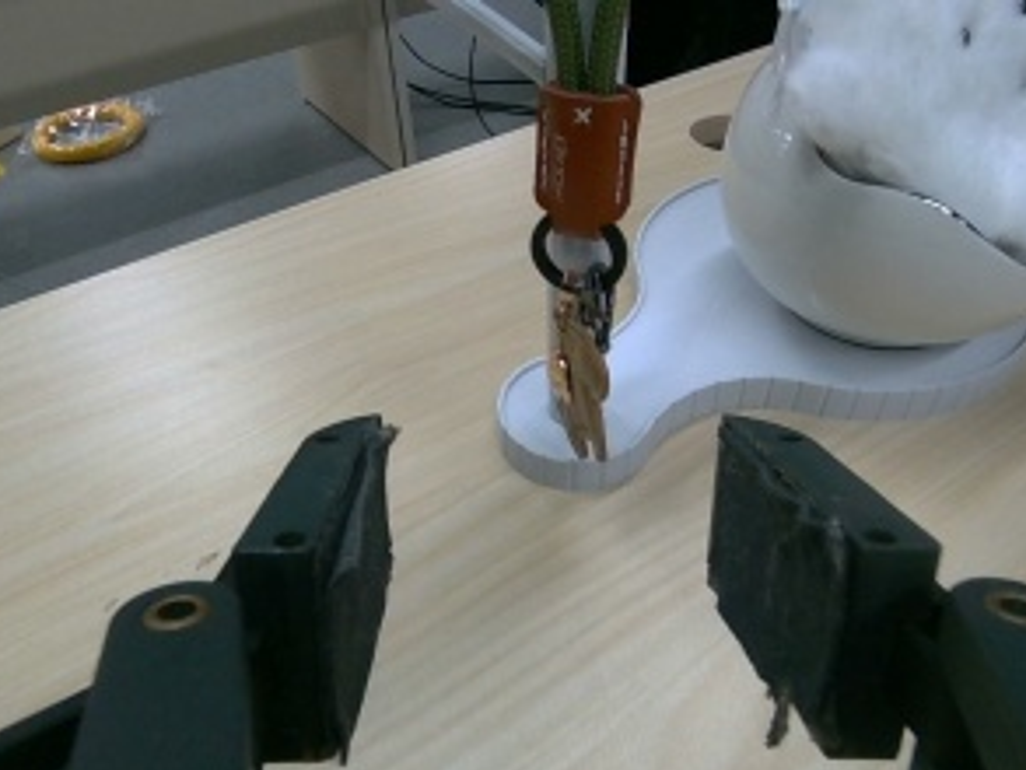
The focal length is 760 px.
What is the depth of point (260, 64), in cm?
230.9
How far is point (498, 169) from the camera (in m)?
0.435
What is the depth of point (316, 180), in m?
1.800
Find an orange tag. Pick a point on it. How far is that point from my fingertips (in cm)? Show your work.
Where the fingertips would meet: at (558, 470), depth ≈ 11.4 cm
Orange tag: at (590, 124), depth ≈ 18.6 cm
Forward = object depth − fingertip depth = 18.6 − 11.4 = 7.2 cm
Right of the fingertips ≈ 1.4 cm
Down from the fingertips ≈ -8.0 cm
Total distance = √(forward² + right² + down²) = √(7.2² + 1.4² + (-8.0)²) = 10.9 cm
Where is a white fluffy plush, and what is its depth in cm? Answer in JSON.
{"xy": [1020, 110], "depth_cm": 23.8}
